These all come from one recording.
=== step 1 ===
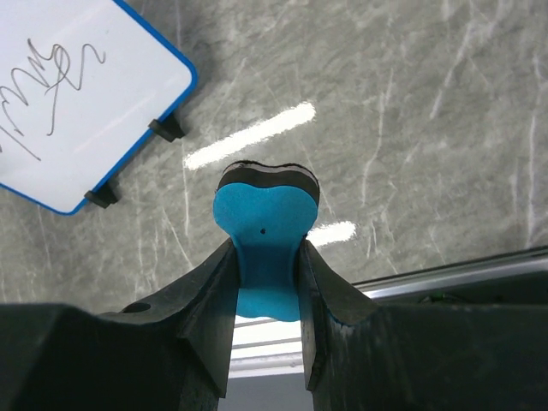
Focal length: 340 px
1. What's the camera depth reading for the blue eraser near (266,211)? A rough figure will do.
5 in
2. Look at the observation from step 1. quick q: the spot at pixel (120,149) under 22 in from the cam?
Yes
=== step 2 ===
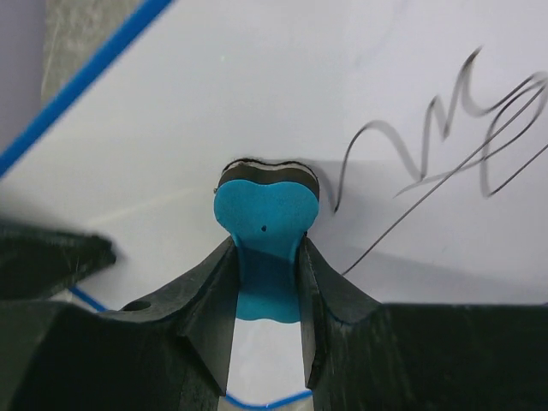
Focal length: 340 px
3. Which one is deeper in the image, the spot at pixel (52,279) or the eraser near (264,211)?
The spot at pixel (52,279)
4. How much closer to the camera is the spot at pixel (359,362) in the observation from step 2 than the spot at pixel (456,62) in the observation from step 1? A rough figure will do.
10 in
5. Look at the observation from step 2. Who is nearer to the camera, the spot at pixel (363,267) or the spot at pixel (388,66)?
The spot at pixel (388,66)
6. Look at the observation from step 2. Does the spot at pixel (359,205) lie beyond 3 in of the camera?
Yes
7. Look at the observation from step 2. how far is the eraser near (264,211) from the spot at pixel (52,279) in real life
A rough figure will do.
4 in
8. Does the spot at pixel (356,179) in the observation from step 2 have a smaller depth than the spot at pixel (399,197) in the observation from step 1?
Yes
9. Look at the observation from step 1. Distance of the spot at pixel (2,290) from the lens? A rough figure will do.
24 in
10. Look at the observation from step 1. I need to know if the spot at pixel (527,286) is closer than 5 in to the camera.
No
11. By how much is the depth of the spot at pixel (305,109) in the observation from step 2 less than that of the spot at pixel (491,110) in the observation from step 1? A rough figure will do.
6 in
